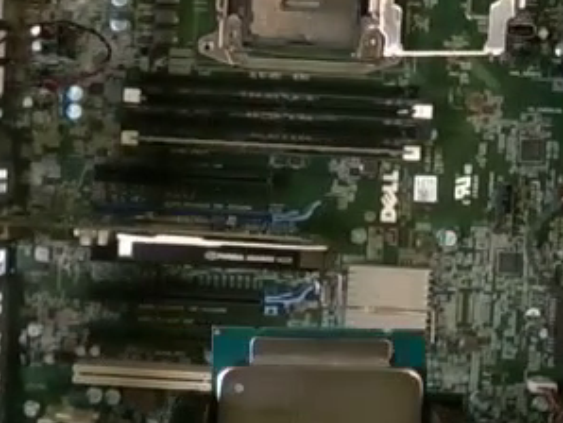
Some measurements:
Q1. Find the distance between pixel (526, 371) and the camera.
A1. 395 millimeters

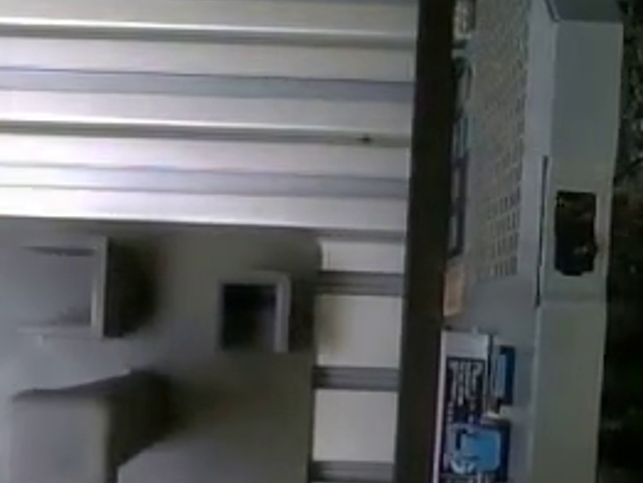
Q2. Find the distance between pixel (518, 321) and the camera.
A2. 252 millimeters

